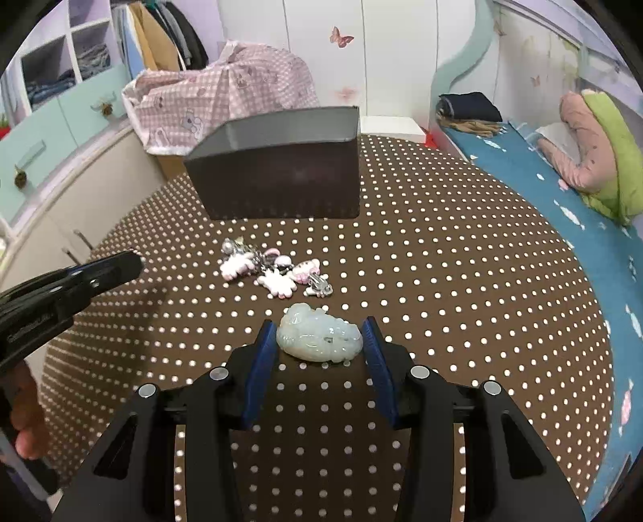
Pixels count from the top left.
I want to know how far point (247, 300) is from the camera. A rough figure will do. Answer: It's about 160 mm away.
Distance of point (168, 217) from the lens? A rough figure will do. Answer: The depth is 243 mm.
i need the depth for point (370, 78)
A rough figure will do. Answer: 1057 mm.
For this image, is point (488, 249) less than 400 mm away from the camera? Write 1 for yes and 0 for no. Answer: 1
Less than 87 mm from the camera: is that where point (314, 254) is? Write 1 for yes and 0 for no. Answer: 0
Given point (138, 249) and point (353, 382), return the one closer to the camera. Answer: Point (353, 382) is nearer the lens.
